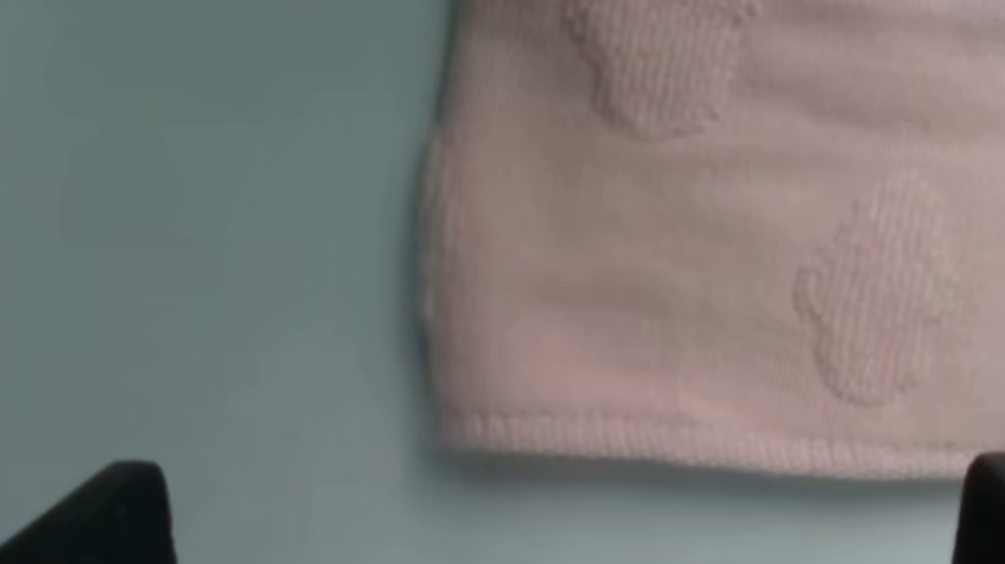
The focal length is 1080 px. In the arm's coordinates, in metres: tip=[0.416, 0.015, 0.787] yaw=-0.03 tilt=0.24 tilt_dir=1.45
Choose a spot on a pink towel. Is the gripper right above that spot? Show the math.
Pink towel: pixel (766, 173)
Where the gripper would land: (546, 357)
Gap right in the image ≈ 0.036 m
Gap up in the image ≈ 0.029 m
Image right, in the arm's axes = (cos(yaw), sin(yaw)) = (cos(-0.03), sin(-0.03)) = (1.000, -0.030)
Image up, in the arm's axes = (-sin(yaw), cos(yaw)) = (0.030, 1.000)
Move = gap right × image right + gap up × image up = 0.036 × (1.000, -0.030) + 0.029 × (0.030, 1.000) = (0.037, 0.028) m
Target = tip + move = (0.416, 0.015) + (0.037, 0.028) = (0.453, 0.043) m
Length of the move = √(0.037² + 0.028²) = 0.046 m
Lined up (within 0.02 m)? 0.046 ≥ 0.02, so no
